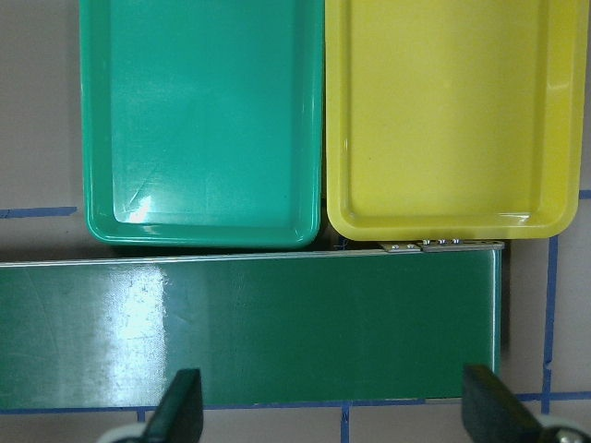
the spot at pixel 41,278 depth value - 425 mm
the spot at pixel 150,86 z distance from camera - 468 mm
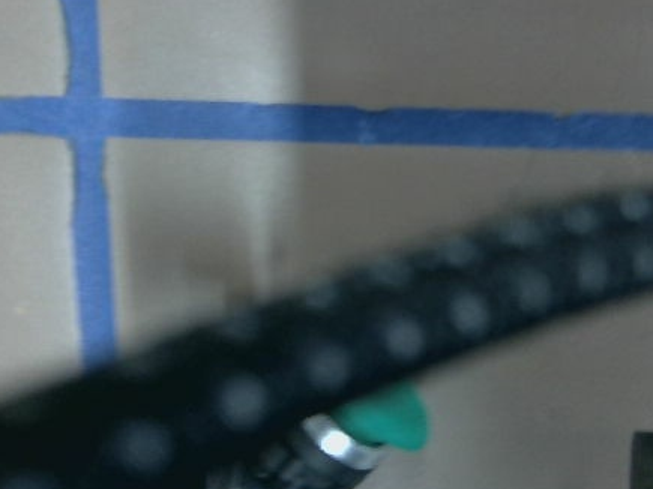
the spot at pixel 311,237 depth value - 186 mm
the spot at pixel 164,422 z distance from camera - 172 mm
